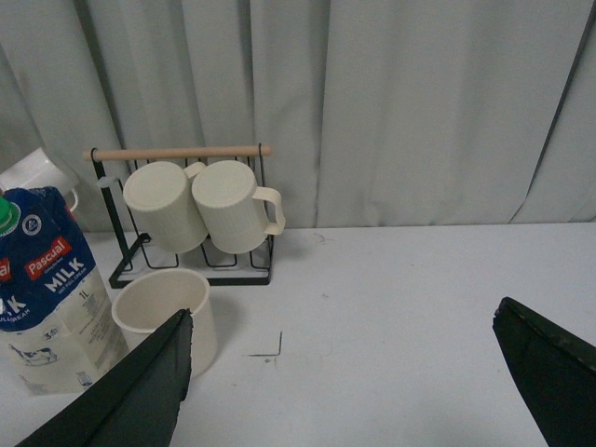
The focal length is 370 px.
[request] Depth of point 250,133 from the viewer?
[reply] 52.0 centimetres
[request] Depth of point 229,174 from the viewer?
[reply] 43.2 centimetres
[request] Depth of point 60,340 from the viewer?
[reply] 32.1 centimetres
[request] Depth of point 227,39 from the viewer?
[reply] 44.8 centimetres
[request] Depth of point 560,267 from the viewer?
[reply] 52.7 centimetres
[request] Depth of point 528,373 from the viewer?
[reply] 8.7 centimetres
